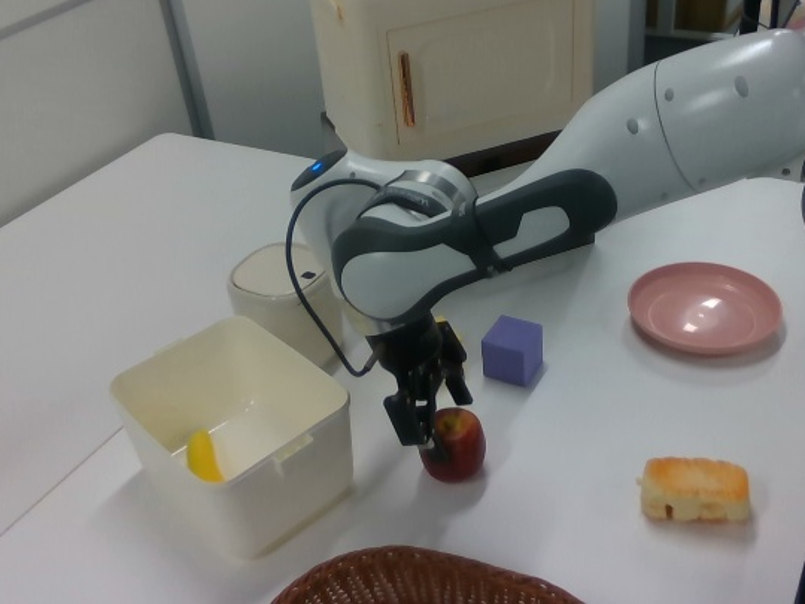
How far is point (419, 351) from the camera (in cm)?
93.5
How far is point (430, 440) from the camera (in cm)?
96.1
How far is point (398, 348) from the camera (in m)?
0.93
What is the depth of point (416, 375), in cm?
95.2
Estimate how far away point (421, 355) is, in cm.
93.6
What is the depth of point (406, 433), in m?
0.95
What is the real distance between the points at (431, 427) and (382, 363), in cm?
8.6
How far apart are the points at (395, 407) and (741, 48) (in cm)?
48.6
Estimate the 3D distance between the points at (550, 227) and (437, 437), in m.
0.35
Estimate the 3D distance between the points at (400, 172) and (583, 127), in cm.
20.1
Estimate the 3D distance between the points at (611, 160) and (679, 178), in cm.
5.3
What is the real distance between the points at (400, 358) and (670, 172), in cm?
36.6
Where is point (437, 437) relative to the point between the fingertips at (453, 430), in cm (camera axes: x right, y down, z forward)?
-1.9, -0.3, -5.5
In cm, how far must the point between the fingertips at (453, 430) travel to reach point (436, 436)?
6.0
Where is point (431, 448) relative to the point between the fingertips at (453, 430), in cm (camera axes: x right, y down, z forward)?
-2.6, 0.8, -5.4
